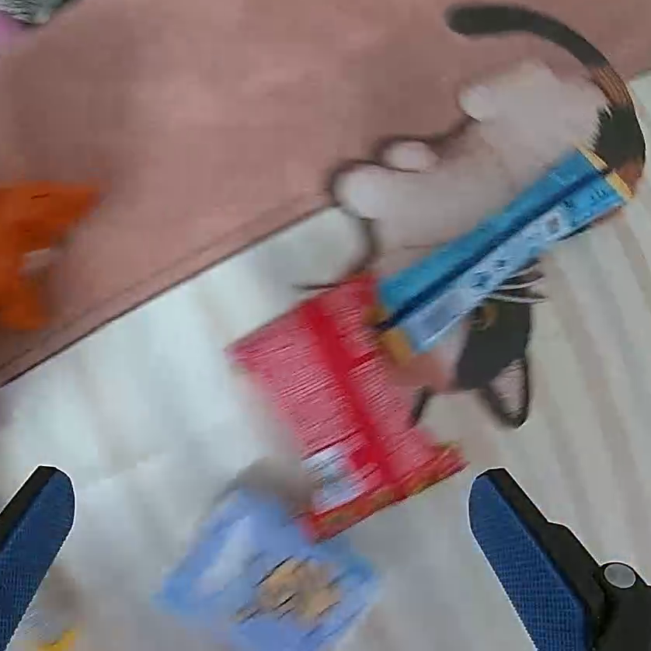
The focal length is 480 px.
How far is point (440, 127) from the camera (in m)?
0.24
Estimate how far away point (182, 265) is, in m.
0.25
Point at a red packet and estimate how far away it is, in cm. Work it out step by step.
Location: (322, 366)
Edge pixels: (293, 309), (390, 502)
Span in the image = √((390 − 293)² + (502 − 309)²) = 216 px
Real span ≈ 9.9 cm
Depth = focal length × real span / span in the image = 480 × 9.9 / 216 = 22.0 cm
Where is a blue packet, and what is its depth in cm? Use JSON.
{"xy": [283, 597], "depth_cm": 21.0}
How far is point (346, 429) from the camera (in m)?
0.20
